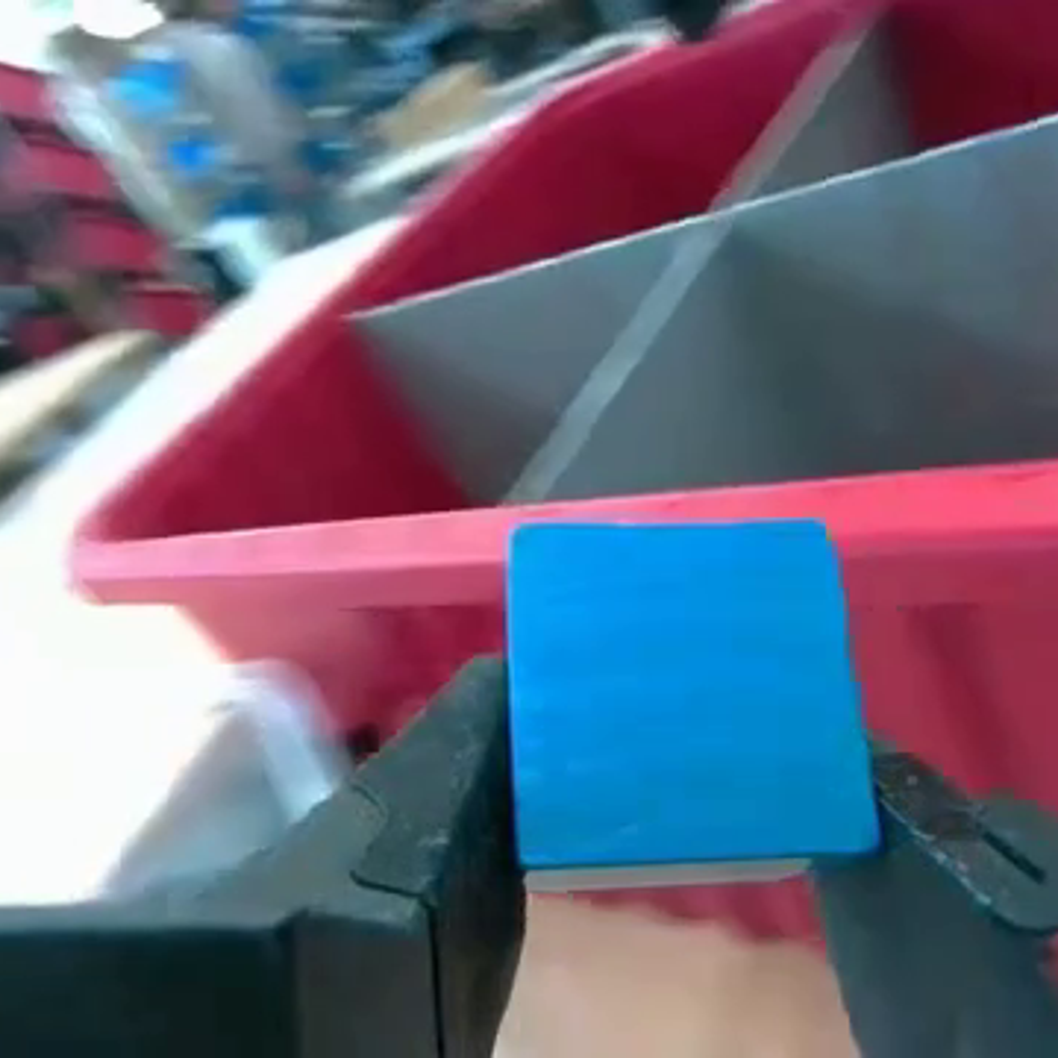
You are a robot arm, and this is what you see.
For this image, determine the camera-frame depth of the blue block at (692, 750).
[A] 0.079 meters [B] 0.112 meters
A

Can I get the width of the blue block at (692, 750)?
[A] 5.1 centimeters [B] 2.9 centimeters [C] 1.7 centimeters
B

